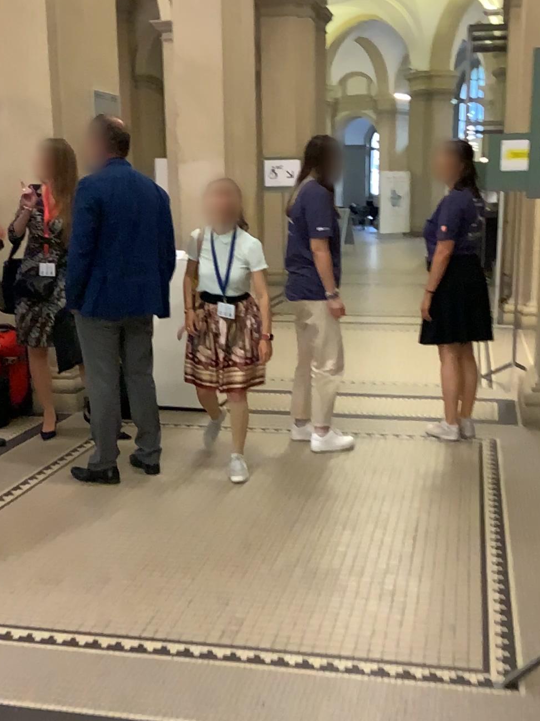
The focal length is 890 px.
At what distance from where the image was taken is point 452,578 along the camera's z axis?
331 centimetres

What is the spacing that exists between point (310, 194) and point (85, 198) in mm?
1184

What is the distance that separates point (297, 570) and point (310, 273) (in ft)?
6.05

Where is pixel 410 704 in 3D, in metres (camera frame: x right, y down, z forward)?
(0.40, 0.97, 2.51)

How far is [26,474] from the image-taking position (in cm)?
458

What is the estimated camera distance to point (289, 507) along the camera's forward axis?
4082 millimetres

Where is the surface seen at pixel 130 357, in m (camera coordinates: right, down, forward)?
(-0.70, -0.02, 4.52)

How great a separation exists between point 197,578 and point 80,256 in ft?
5.55

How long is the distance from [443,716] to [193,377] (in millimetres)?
2558

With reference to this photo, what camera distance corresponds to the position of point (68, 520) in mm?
3959

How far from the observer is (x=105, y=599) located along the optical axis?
318 centimetres

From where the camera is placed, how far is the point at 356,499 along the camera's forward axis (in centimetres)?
417

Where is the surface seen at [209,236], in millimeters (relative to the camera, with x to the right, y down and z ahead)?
(-302, -629, 4502)

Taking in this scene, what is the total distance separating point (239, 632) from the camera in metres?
2.94

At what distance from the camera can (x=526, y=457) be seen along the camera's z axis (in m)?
4.72

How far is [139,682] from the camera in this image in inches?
104
